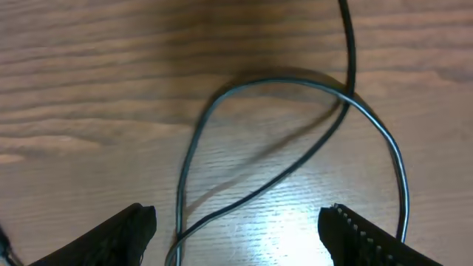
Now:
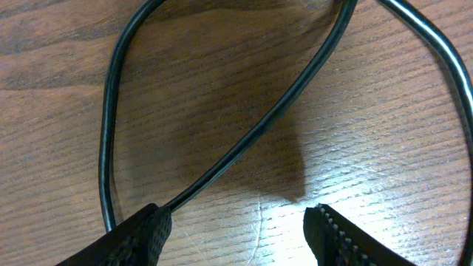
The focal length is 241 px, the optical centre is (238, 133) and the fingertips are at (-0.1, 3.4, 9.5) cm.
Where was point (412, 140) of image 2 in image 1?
[370, 185]
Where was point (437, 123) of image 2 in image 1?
[384, 178]
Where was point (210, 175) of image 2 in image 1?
[251, 194]
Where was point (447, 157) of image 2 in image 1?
[387, 198]
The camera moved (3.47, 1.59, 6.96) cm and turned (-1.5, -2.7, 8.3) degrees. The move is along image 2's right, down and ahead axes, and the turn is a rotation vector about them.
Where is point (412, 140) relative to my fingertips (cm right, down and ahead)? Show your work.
Same point in image 1: (370, 185)
Lens distortion: small
With the camera's turn undone = (370, 185) rotated by (1.5, 2.7, -8.3) degrees = (390, 159)
Disparity in x = 390 − 412 = -22 px
Pixels from centre = 390 − 238 = 152 px
Depth = (focal length × move right − pixels from centre × move ahead) ÷ disparity = (241 × 3.47 − 152 × 6.96) ÷ (-22) = (836.27 − 1057.92) ÷ (-22) = -221.65 ÷ (-22) = 10.1 cm
Right of the camera = (x − centre x) × depth ÷ focal length = (412 − 238) × 10.1 ÷ 241 = 7.3 cm
Down from the camera = (y − centre y) × depth ÷ focal length = (140 − 133) × 10.1 ÷ 241 = 0.3 cm
Offset = (right, down, depth) − fingertips = (7.3, 0.3, 10.1) − (-0.1, 3.4, 9.5) = (7.4, -3.1, 0.6) cm
Between the fingers? no
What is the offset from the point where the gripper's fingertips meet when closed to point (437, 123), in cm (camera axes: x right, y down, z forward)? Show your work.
Same point in image 1: (384, 178)
Lens distortion: small
With the camera's turn undone = (384, 178) rotated by (1.5, 2.7, -8.3) degrees = (404, 150)
Disparity in x = 404 − 437 = -33 px
Pixels from centre = 404 − 238 = 166 px
Depth = (focal length × move right − pixels from centre × move ahead) ÷ disparity = (241 × 3.47 − 166 × 6.96) ÷ (-33) = (836.27 − 1155.36) ÷ (-33) = -319.09 ÷ (-33) = 9.7 cm
Right of the camera ≈ 8.2 cm
Down from the camera ≈ -0.4 cm
Offset = (right, down, depth) − fingertips = (8.2, -0.4, 9.7) − (-0.1, 3.4, 9.5) = (8.3, -3.8, 0.2) cm
Between the fingers? no
